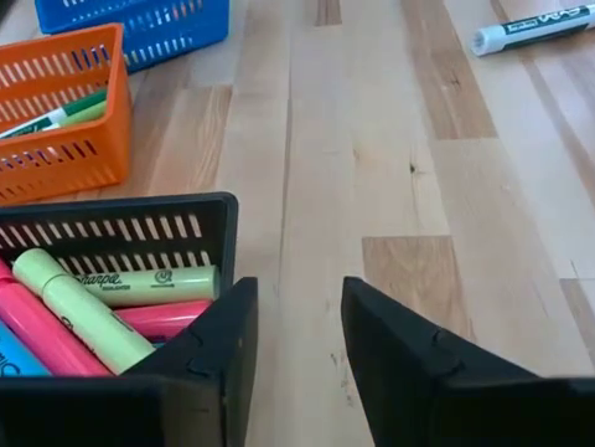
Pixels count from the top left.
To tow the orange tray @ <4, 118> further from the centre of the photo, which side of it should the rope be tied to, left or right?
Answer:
left
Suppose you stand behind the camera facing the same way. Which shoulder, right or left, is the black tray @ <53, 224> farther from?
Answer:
right
